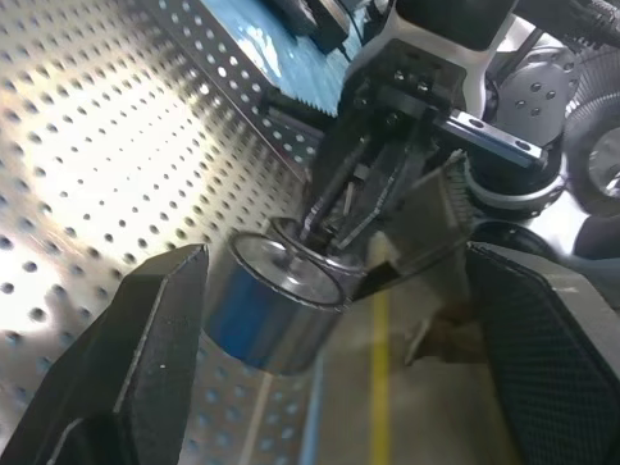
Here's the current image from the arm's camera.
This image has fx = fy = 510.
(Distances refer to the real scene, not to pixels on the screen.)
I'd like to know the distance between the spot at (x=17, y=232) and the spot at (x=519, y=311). about 8.0 in
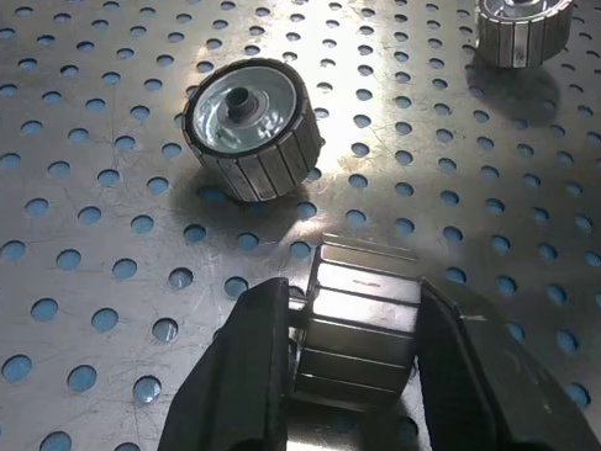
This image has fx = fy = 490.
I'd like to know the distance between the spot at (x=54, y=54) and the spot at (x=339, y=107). about 4.1 in
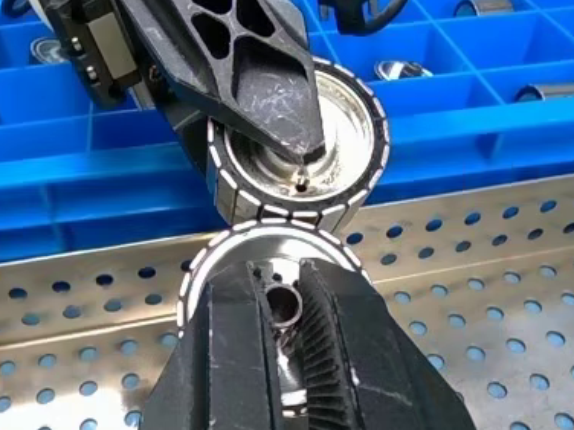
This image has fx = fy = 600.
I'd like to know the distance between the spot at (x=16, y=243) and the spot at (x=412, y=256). about 5.7 in
